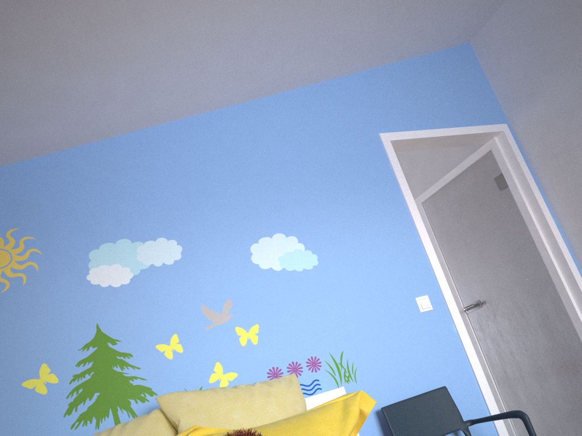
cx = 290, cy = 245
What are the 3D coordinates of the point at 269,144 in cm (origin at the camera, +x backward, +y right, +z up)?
(-271, -11, 55)

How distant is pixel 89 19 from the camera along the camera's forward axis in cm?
173

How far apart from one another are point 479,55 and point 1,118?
307 cm

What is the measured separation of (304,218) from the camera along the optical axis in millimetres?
2602

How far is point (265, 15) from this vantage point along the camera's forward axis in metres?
2.18

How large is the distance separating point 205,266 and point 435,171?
2.54m

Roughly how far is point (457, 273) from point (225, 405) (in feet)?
8.53

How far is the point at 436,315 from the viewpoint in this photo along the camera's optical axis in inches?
104

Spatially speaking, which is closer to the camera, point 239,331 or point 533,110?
point 239,331

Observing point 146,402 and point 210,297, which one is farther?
point 210,297

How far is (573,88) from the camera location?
2.97m

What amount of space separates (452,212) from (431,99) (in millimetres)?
959

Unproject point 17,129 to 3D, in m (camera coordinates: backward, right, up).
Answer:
(-2.04, -1.11, 0.47)

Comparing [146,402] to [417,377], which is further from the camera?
[417,377]

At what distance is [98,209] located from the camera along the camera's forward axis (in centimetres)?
227

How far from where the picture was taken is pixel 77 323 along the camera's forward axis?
205 cm

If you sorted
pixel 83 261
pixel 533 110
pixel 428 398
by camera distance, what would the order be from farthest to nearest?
pixel 533 110, pixel 428 398, pixel 83 261

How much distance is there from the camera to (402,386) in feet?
7.93

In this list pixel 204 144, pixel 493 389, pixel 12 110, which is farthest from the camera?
pixel 493 389

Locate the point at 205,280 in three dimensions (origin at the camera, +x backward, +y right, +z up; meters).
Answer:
(-2.30, -0.39, -0.16)

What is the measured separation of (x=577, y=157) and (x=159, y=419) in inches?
109

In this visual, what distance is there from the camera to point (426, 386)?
2.46 metres

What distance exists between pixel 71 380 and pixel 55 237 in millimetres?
617
